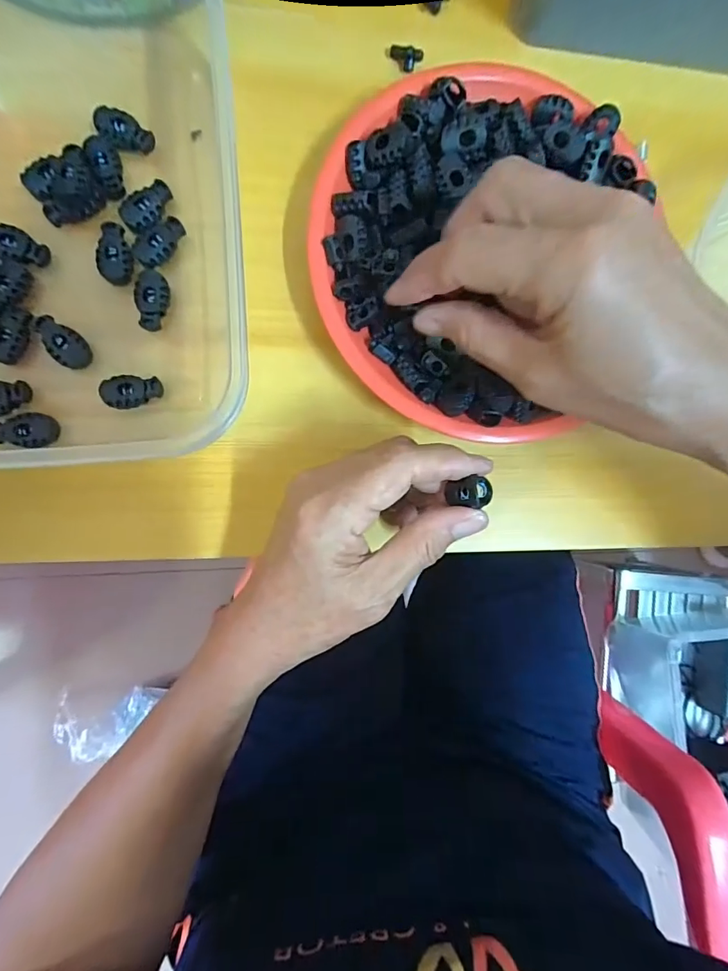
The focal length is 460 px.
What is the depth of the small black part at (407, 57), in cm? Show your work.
Endpoints: (386, 55), (423, 55)
True size ≈ 2.1 cm
Size in pixels = 423 - 386 = 37 px
Distance = focal length * true size / size in pixels = 460 * 2.1 / 37 = 26.1 cm
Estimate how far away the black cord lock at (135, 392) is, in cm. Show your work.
Endpoints: (98, 392), (164, 392)
True size ≈ 3.4 cm
Size in pixels = 164 - 98 = 66 px
Distance = focal length * true size / size in pixels = 460 * 3.4 / 66 = 23.7 cm
